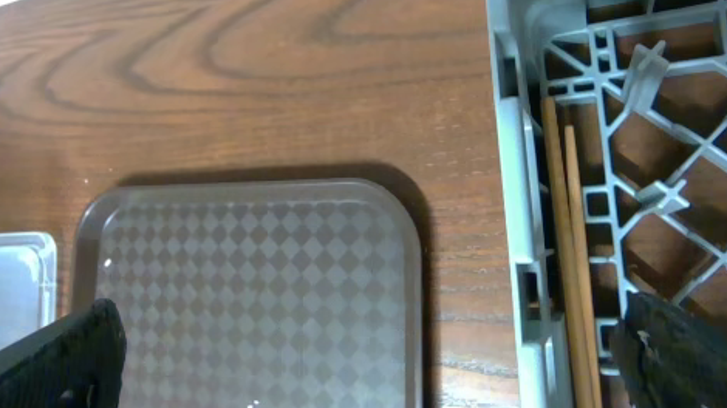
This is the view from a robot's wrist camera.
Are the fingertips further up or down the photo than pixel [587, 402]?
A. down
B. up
B
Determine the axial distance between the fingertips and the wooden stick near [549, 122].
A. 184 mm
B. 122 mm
A
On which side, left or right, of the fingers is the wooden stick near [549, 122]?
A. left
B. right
B
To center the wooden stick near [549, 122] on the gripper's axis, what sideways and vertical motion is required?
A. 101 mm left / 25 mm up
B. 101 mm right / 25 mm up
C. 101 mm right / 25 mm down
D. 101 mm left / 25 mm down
C
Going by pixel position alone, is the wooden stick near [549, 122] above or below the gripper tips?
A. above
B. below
A
